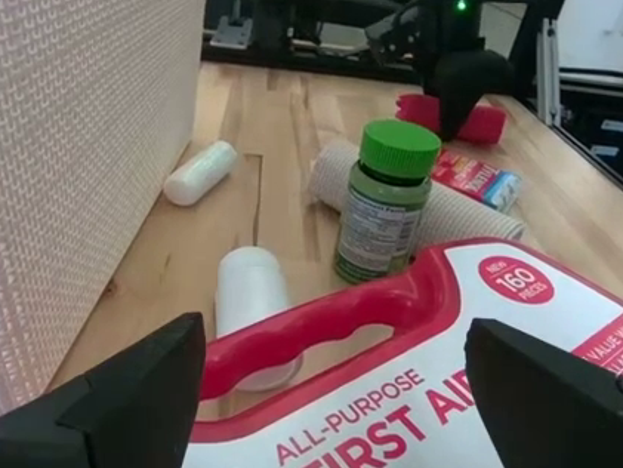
Estimate how far from the lens the spot at pixel (71, 353) is. Answer in a sentence.
The camera is 27.8 cm from the spot at pixel (71, 353).
Estimate how far from the lens the spot at pixel (159, 456) is. Answer in a sentence.
The camera is 7.8 cm from the spot at pixel (159, 456).
Estimate how far from the lens the spot at pixel (184, 188) is. Answer in a sentence.
The camera is 42.3 cm from the spot at pixel (184, 188).
Estimate how far from the lens the spot at pixel (423, 27) is. Answer in a sentence.
The camera is 49.0 cm from the spot at pixel (423, 27).
